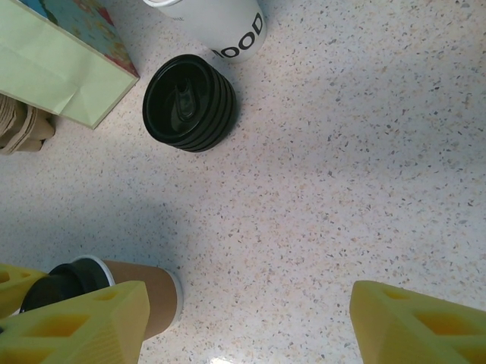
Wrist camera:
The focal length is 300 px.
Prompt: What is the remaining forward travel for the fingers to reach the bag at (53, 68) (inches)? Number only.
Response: 12.1

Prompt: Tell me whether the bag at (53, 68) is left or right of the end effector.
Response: left

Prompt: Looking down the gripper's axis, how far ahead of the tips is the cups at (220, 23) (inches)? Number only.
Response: 9.4

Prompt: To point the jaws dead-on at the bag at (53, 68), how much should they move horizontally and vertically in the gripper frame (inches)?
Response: 9.1 to the left and 1.6 up

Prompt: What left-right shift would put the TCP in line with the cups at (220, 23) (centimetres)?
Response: 2.4 to the left

